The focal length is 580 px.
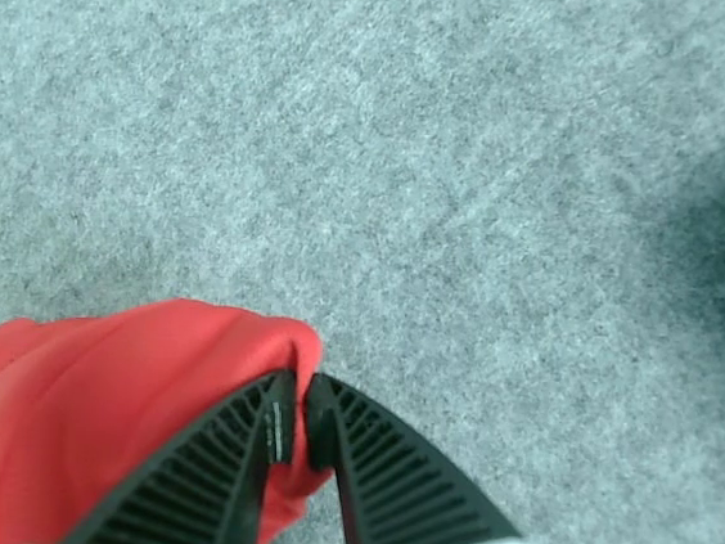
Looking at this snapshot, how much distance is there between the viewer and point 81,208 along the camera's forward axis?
20.6 cm

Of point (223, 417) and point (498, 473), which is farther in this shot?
point (498, 473)

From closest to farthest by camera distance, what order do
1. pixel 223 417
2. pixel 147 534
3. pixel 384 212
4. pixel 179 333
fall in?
pixel 147 534
pixel 223 417
pixel 179 333
pixel 384 212

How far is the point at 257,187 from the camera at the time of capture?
0.19 metres

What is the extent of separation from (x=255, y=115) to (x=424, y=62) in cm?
5.9

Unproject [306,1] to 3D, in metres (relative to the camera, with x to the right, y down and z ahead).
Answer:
(-0.019, -0.094, 0.204)

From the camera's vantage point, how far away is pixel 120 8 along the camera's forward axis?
0.22 meters

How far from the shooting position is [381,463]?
0.10 meters

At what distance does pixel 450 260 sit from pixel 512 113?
0.05 metres

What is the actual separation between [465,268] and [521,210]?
0.078ft

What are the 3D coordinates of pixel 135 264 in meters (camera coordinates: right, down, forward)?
(-0.076, -0.003, 0.196)

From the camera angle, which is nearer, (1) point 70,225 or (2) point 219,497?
(2) point 219,497

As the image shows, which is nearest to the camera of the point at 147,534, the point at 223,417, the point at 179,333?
the point at 147,534

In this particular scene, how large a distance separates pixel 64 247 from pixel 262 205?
7.3 centimetres

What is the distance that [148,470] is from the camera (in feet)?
0.30

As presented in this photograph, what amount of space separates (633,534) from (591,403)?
0.03 m

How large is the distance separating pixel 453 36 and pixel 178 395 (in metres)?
0.14

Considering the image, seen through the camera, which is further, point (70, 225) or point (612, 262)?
point (70, 225)

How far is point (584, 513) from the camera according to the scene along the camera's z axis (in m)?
0.15

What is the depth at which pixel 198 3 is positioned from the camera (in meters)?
0.21

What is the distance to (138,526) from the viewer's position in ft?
0.27

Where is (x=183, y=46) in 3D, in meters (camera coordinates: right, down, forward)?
(-0.064, -0.081, 0.211)

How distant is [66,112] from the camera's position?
217 mm
